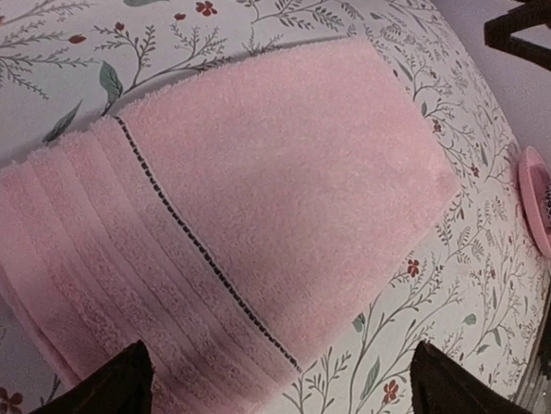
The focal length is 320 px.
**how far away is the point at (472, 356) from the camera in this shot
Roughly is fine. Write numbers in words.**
twenty-two centimetres

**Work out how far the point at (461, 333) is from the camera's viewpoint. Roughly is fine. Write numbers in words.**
twenty-two centimetres

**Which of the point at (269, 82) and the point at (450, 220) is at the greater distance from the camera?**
the point at (450, 220)

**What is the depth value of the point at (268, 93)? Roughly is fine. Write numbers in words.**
seventeen centimetres

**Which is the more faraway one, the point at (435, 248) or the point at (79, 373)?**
the point at (435, 248)

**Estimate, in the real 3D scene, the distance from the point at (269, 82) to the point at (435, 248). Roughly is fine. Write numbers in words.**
eighteen centimetres

